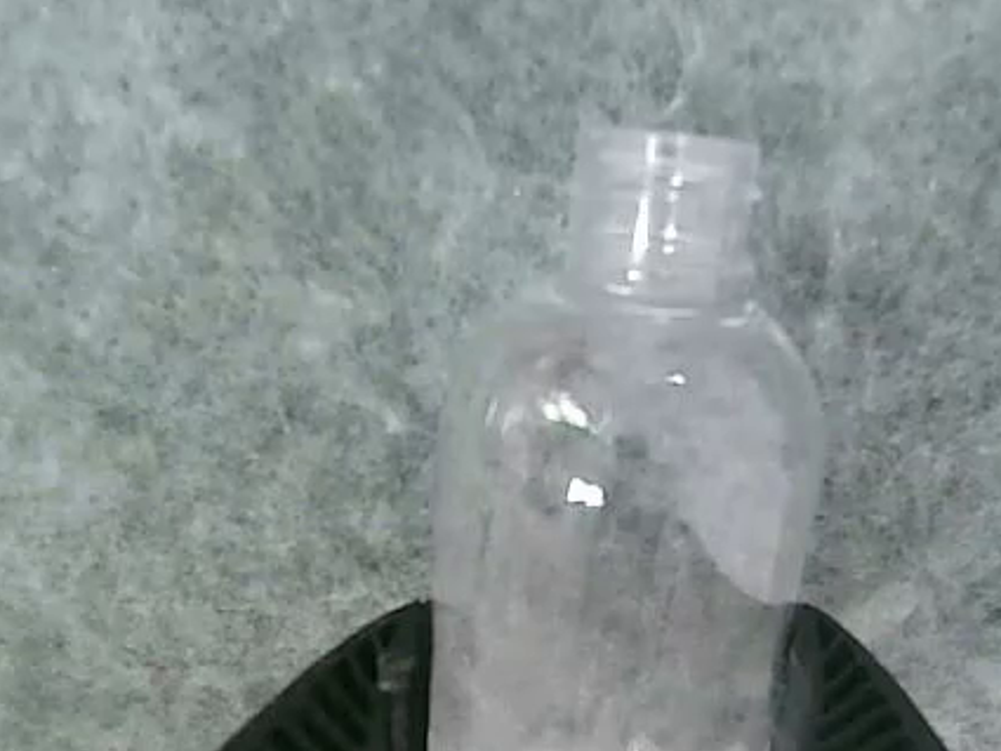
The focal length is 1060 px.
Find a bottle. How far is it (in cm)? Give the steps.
Position in the image: (630, 441)
Opposite edges: (434, 579), (787, 603)
Apparent size = √((787 - 434)² + (603 - 579)²) = 354 px
Physical size ≈ 4.5 cm
Depth = focal length · physical size / apparent size = 1060 · 4.5 / 354 = 13.5 cm
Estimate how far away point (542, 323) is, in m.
0.12
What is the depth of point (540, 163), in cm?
12.8
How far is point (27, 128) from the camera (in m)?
0.12
